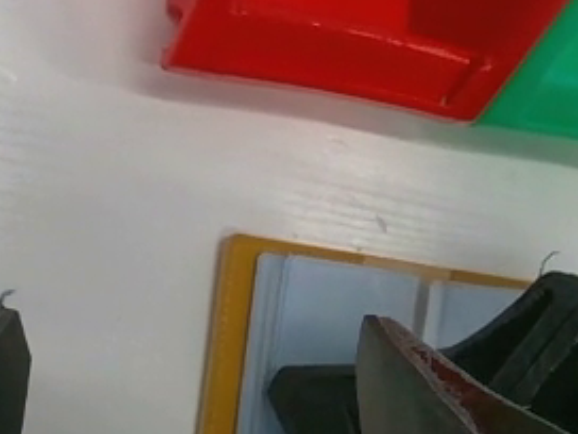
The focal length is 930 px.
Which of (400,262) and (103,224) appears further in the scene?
(400,262)

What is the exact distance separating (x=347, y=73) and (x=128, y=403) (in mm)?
127

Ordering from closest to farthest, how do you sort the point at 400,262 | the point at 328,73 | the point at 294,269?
the point at 328,73 < the point at 294,269 < the point at 400,262

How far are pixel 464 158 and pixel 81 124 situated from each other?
156 millimetres

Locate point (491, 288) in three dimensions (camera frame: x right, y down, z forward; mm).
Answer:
(79, 28, 369)

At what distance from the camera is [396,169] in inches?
13.75

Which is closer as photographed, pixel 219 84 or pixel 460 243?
pixel 219 84

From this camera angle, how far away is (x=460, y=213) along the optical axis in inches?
14.34

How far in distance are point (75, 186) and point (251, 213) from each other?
0.208ft

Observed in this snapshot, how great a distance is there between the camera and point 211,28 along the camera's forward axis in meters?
0.268

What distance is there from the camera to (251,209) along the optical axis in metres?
0.317

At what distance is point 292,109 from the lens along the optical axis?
326 millimetres

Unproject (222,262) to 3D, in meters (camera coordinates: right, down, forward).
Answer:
(-0.023, 0.015, 0.310)

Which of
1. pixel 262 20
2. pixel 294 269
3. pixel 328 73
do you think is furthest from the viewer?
pixel 294 269

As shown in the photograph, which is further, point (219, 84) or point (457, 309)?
point (457, 309)

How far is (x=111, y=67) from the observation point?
0.292 meters

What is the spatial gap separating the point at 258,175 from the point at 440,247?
0.084 meters

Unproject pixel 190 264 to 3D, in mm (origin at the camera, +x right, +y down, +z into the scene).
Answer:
(-33, 16, 303)

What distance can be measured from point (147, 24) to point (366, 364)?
0.190 metres

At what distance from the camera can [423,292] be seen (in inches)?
13.88

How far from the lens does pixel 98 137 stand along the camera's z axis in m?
0.289

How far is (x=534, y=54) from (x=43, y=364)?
18.8 cm

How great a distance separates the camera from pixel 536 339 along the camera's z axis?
218 millimetres
